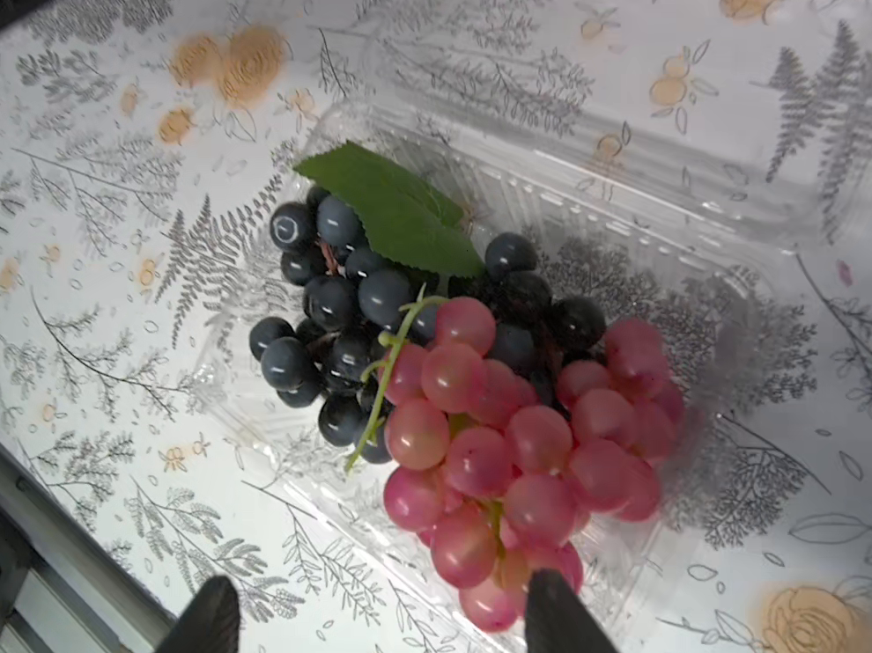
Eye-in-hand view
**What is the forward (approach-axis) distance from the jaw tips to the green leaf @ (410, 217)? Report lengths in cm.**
13.1 centimetres along the approach axis.

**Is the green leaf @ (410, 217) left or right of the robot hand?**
Right, judging by the image.

